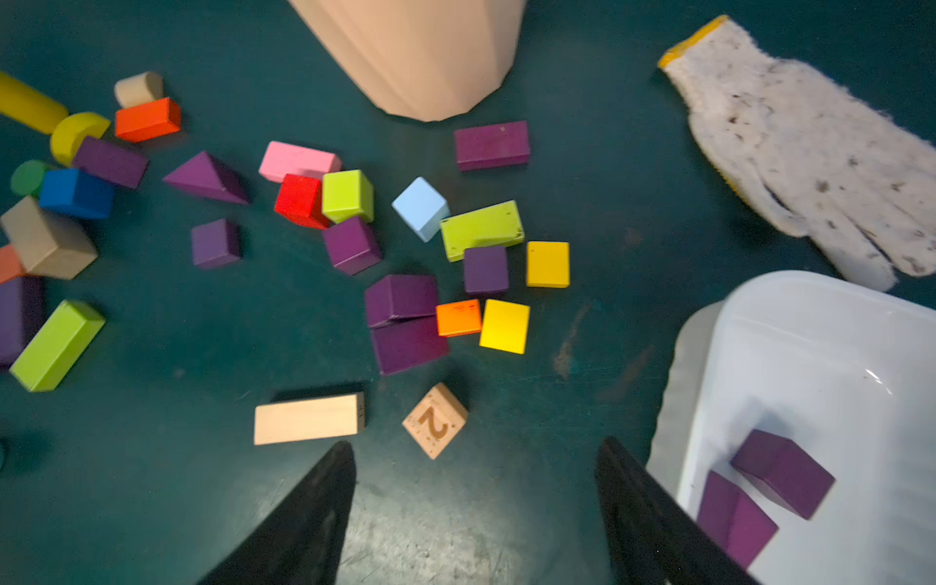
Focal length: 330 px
in the photo, does the bin at pixel (834, 355) have to go down or up to get to the wedge?
Answer:
up
Which sideways direction should the gripper take to line up with the wedge?
Answer:
left
which direction does the bin at pixel (834, 355) have to move sideways to be centered in the pic?
Answer:
left
Compared to the orange block at pixel (458, 318), does the wedge lie to the left or the right in this wrist-camera image?
Answer:
left
To get the wedge to the orange block at pixel (458, 318), which way does it have to go in the frame: down or up?
Answer:
down
